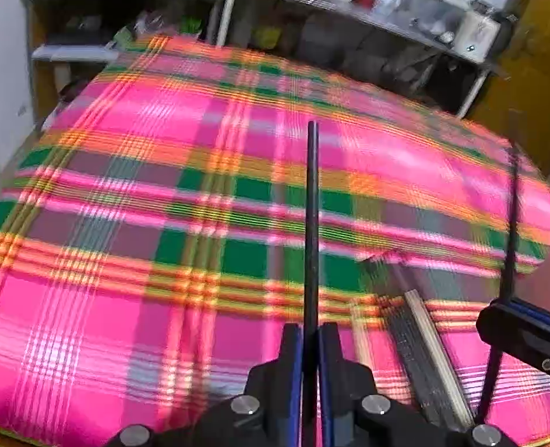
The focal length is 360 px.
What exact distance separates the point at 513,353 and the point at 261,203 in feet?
0.735

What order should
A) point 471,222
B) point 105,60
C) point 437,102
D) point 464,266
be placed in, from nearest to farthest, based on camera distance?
point 464,266 < point 471,222 < point 105,60 < point 437,102

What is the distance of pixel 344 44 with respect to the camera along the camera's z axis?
1390mm

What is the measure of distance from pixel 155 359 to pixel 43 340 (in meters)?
0.074

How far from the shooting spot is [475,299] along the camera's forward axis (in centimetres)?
28.3

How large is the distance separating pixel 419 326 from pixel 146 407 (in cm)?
20.1

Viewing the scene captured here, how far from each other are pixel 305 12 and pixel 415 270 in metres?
1.352

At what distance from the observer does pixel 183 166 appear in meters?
0.313

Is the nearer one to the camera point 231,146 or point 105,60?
point 231,146

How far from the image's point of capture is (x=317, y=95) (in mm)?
483

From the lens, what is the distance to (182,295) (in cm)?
22.8

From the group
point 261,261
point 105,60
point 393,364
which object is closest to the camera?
point 393,364

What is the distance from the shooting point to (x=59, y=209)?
0.248m

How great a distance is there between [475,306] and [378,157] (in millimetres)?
198

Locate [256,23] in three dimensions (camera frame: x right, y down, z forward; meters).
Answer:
(-0.090, -0.814, 1.299)

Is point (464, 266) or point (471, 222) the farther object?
point (471, 222)

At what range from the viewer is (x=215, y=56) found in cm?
50.8

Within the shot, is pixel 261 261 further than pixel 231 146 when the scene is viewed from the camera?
No

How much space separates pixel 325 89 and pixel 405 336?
1.262ft

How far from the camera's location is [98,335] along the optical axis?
0.193m

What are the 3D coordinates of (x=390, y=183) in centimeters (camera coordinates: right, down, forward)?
(12.0, -4.2, 36.2)

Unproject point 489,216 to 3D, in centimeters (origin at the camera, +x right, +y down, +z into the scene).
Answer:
(26.0, -1.1, 38.2)

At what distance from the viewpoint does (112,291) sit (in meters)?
0.216
